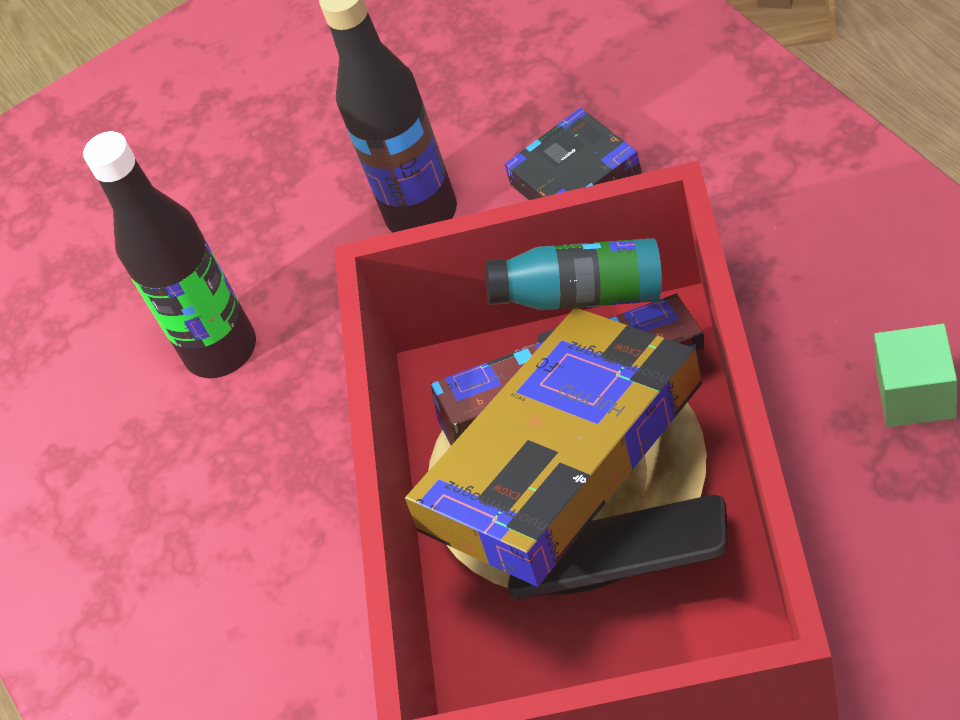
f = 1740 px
Estimate the camera's range to the box at (555, 444). Use cm. Round it.
Answer: approx. 109 centimeters
What's the depth to point (645, 338) (cm)? Round it.
Answer: approx. 114 centimeters
What's the 3D distance the box at (555, 444) to the phone at (637, 545) (cm)? Round it.
Answer: approx. 9 centimeters
